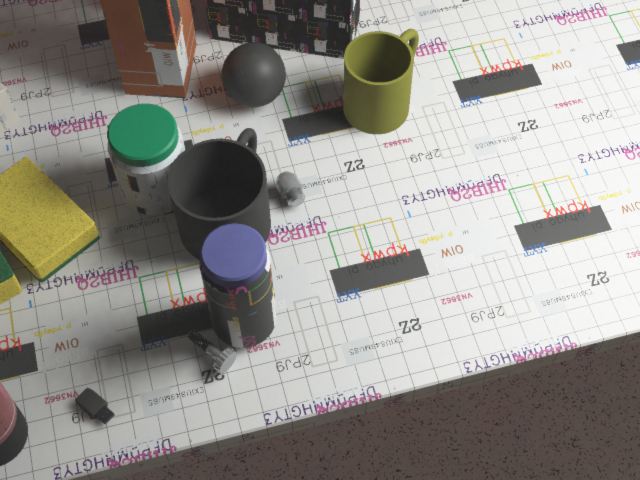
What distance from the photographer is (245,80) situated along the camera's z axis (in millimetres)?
1072

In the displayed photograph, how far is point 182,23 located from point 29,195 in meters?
0.23

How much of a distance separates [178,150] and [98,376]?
0.726ft

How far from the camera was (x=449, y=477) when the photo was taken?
1.75 m

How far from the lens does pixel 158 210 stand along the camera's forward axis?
41.05 inches

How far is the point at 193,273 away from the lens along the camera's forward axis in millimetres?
1022

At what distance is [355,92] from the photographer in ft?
3.47

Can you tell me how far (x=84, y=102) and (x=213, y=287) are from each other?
1.133 ft

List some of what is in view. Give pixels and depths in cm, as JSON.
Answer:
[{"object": "plug", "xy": [94, 405], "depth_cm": 94.5}, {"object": "mug", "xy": [219, 189], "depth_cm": 106.6}]

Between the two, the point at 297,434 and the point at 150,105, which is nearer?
the point at 150,105

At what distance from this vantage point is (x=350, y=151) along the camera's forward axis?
109.3 centimetres

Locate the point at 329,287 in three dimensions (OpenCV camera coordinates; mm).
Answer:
(9, 45, 1013)

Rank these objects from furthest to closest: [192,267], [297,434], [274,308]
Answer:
[297,434]
[192,267]
[274,308]

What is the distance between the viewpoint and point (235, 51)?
3.555 feet

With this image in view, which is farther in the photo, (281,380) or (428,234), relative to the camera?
(428,234)

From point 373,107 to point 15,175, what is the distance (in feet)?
1.18

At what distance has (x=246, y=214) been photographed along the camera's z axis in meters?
0.96

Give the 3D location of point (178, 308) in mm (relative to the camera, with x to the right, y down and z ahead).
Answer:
(-133, 65, 1003)
